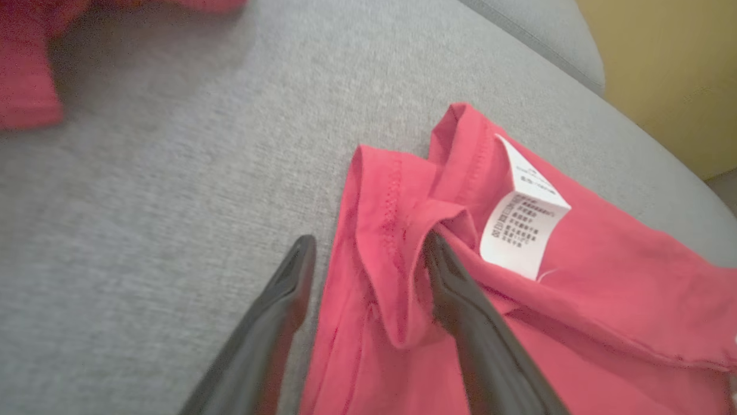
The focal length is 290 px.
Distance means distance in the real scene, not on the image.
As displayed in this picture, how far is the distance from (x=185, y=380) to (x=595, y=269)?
18.2 centimetres

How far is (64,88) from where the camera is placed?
9.3 centimetres

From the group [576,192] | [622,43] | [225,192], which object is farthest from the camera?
[622,43]

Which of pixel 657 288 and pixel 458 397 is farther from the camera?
pixel 657 288

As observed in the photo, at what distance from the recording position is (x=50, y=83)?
0.260 feet

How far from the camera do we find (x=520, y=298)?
0.365 ft

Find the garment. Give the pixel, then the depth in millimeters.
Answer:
(554, 324), 124 millimeters

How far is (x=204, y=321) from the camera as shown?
8.5cm

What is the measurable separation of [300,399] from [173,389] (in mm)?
35

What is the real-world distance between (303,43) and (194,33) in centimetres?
4.8

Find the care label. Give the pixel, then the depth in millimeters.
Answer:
[520, 223], 110 millimeters

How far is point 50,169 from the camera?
8.3 cm

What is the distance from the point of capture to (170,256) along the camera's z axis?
0.287 feet

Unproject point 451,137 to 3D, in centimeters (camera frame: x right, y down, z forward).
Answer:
(3.8, -3.2, 13.6)

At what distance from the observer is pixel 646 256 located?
170mm

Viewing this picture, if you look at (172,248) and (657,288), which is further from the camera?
(657,288)

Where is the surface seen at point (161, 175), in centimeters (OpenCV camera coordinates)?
(-6.9, -1.1, 9.5)

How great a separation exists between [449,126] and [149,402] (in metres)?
0.146

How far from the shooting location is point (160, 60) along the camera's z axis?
0.367 ft
